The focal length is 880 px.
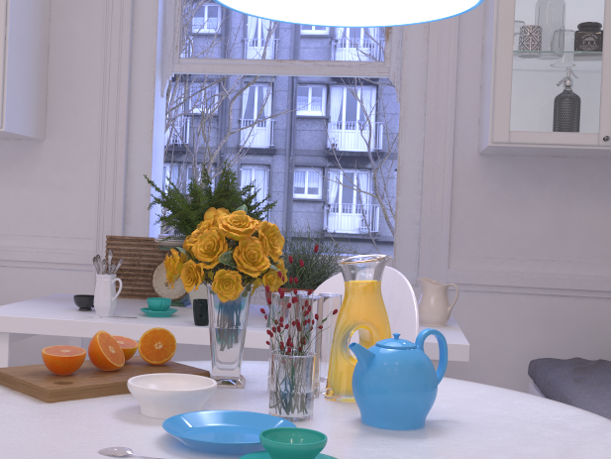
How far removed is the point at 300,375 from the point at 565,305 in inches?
90.1

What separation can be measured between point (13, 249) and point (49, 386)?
91.9 inches

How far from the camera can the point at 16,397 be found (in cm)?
150

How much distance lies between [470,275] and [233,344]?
77.7 inches

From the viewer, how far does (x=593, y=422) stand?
1528 mm

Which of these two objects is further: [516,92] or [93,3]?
[93,3]

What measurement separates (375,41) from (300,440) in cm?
274

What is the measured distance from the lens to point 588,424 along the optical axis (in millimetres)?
1510

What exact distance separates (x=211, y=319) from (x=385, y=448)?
1.64ft

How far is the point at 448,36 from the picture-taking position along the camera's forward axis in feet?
11.5

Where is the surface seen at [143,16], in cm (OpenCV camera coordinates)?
(-68, -90, 366)

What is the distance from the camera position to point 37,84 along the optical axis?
3.57 meters

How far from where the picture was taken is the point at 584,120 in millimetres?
3067

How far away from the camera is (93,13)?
3.65m

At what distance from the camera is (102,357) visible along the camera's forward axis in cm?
162

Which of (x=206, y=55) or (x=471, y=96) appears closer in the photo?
(x=471, y=96)

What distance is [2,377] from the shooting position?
5.20 ft

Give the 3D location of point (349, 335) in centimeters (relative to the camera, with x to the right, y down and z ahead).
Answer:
(8, 19, 160)

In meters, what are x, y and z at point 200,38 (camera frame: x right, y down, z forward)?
(-0.45, -0.82, 3.75)

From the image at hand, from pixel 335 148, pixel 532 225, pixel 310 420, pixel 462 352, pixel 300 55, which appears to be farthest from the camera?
pixel 335 148

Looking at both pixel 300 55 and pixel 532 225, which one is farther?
pixel 300 55

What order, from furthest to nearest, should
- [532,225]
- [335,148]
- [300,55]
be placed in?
[335,148] > [300,55] > [532,225]

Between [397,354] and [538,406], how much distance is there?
1.27ft
